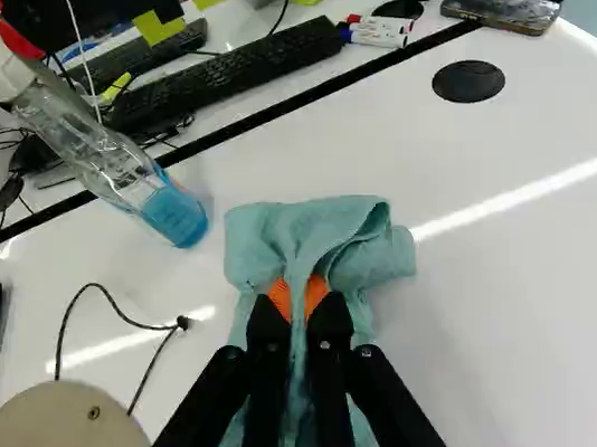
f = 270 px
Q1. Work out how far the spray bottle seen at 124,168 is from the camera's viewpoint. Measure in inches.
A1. About 10.1 inches.

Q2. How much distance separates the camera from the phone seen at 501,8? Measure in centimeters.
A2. It's roughly 42.2 centimeters from the lens.

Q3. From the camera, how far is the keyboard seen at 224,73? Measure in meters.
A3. It's 0.485 meters away.

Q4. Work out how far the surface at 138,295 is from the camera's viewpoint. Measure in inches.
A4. The surface at 138,295 sits about 13.3 inches away.

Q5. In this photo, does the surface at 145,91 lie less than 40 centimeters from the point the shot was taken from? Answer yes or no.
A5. No.

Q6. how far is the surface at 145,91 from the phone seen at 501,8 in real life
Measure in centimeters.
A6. About 62.1 centimeters, straight-line.

